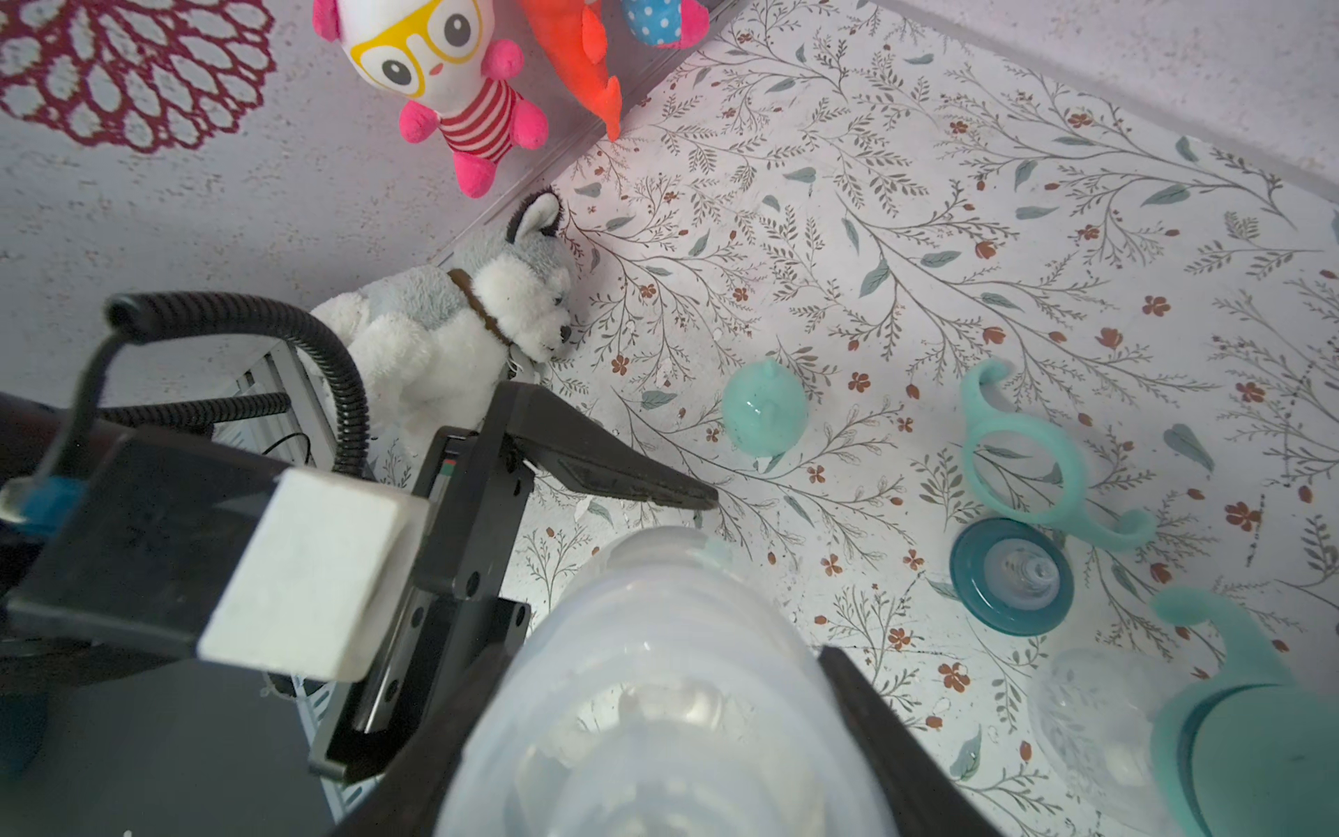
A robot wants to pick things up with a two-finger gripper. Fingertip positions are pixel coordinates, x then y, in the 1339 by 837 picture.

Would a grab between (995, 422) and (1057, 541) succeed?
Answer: No

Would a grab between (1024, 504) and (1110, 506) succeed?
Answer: Yes

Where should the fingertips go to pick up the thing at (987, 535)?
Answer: [[1015, 483], [1096, 495]]

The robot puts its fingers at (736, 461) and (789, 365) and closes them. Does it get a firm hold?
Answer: Yes

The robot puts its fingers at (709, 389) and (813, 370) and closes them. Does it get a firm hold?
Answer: No

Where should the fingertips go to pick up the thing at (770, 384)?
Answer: [[710, 419], [819, 407]]

